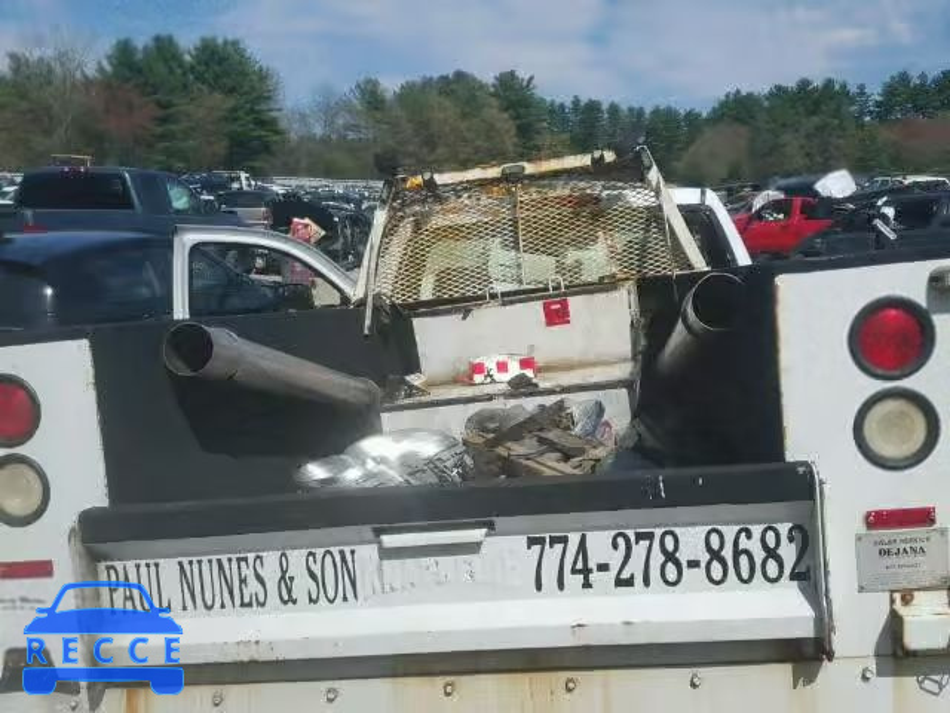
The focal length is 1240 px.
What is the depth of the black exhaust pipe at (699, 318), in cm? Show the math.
Edge pixels: (722, 272), (673, 377)
Real span ≈ 28.8 cm
Span in the image = sqrt((722 - 673)^2 + (377 - 272)^2) = 116 px
Distance = focal length * real span / span in the image = 1240 * 28.8 / 116 = 307.9 cm
